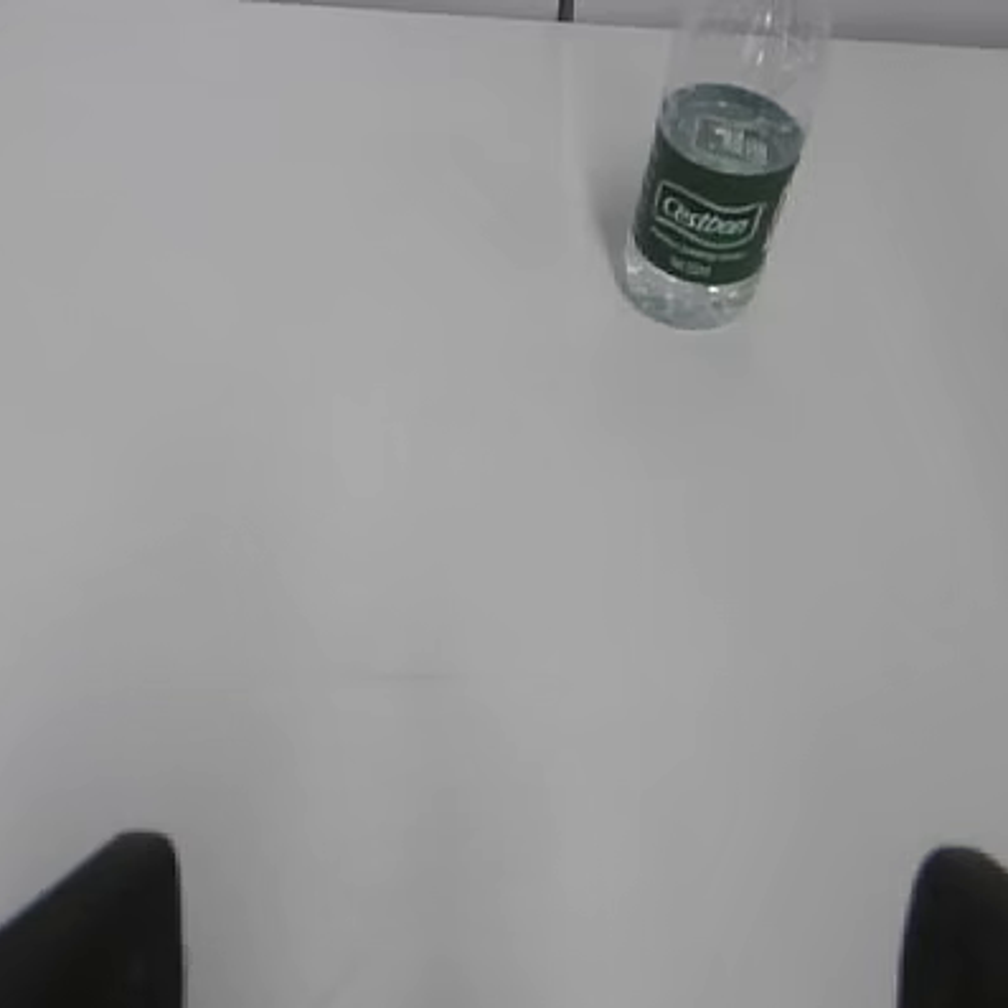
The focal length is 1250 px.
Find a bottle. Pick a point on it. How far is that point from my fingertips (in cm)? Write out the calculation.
Where the fingertips would meet: pixel (556, 897), depth ≈ 12.0 cm
Bottle: pixel (750, 57), depth ≈ 42.4 cm
Forward = object depth - fingertip depth = 42.4 - 12.0 = 30.4 cm
Right of the fingertips ≈ 7.1 cm
Down from the fingertips ≈ -20.4 cm
Distance = √(forward² + right² + down²) = √(30.4² + 7.1² + (-20.4)²) = 37.3 cm
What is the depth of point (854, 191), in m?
0.595
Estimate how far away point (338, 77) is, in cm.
61.1
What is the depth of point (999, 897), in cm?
10.6
